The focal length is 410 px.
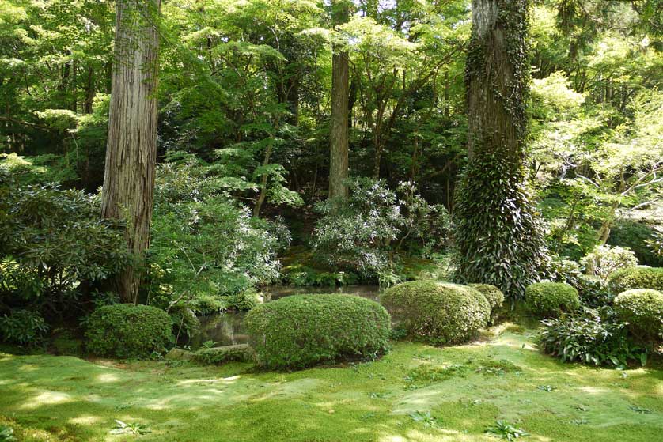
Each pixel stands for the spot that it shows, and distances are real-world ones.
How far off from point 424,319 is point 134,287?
168 inches

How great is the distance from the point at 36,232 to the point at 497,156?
6.90m

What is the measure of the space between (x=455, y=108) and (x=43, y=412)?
1766 cm

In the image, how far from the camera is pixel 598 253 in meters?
8.63

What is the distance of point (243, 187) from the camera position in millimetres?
11891

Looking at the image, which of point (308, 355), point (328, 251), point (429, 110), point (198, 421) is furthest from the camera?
point (429, 110)

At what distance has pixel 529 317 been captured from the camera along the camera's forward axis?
644cm

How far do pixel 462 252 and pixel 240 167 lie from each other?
8297 millimetres

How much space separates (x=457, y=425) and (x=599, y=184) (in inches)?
351

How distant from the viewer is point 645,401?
3.39 m

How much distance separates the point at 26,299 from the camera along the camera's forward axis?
512 centimetres

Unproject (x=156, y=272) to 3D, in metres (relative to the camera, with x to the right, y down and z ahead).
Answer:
(-2.93, 0.86, 6.88)

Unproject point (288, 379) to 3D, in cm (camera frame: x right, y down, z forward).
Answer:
(-40, 148, 384)

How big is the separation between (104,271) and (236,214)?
2707 millimetres

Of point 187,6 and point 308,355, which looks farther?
point 187,6

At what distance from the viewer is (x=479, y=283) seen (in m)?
6.86

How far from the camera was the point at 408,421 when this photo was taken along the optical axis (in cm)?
270

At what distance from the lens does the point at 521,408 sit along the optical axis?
3094mm

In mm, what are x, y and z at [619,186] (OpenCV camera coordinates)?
(7705, -930, 11016)

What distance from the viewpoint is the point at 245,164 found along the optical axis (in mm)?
13938

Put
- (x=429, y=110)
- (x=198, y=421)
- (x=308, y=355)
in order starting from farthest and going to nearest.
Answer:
(x=429, y=110) → (x=308, y=355) → (x=198, y=421)

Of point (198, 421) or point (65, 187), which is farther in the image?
point (65, 187)

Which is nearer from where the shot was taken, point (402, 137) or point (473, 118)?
point (473, 118)
